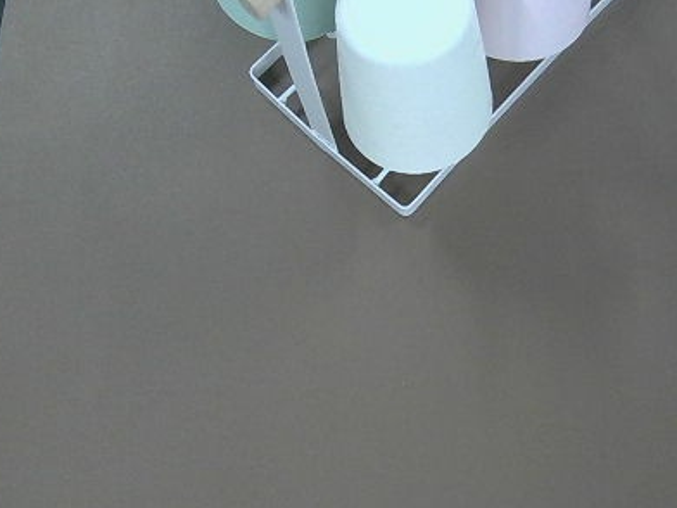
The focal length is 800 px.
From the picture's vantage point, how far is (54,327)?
0.48 metres

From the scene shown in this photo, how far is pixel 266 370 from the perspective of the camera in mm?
462

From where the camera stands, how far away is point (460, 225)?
47.0cm

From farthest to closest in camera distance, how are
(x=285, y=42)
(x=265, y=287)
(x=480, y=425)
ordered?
(x=265, y=287) > (x=480, y=425) > (x=285, y=42)

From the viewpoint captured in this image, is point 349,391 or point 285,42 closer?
point 285,42

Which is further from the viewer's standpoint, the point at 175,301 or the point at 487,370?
the point at 175,301

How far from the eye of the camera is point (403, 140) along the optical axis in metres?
0.37

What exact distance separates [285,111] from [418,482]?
0.23 metres

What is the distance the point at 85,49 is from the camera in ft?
1.73

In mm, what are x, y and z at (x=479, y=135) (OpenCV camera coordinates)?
(69, -58, 391)

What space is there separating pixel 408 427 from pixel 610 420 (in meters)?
0.11

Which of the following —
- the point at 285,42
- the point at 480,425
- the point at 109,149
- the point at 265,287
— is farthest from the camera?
the point at 109,149

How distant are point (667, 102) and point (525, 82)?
8.6 centimetres

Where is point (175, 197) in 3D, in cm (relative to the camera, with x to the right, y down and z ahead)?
(-9.8, -3.4, 49.5)

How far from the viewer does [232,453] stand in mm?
453

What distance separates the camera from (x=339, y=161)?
487 millimetres

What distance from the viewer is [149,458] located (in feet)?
1.50

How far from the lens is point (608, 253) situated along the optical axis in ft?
1.49

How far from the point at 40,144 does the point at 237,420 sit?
21.4cm

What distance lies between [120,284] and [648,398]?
0.31 meters

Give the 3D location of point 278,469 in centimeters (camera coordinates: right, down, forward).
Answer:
(-3.3, 12.0, 44.7)

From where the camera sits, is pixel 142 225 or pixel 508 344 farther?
pixel 142 225

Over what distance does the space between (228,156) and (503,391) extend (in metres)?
0.22
